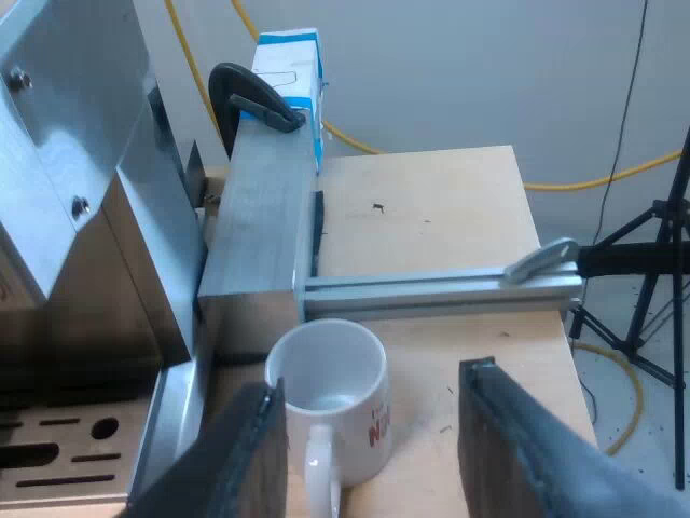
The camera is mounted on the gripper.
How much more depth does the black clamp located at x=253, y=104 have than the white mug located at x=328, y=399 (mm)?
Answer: ~230 millimetres.
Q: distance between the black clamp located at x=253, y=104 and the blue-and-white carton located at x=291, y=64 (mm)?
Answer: ~126 millimetres.
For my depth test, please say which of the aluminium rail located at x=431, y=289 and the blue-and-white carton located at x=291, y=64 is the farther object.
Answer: The blue-and-white carton.
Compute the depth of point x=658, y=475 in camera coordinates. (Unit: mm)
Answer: ~1260 millimetres.
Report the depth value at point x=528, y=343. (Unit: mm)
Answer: ~552 millimetres.
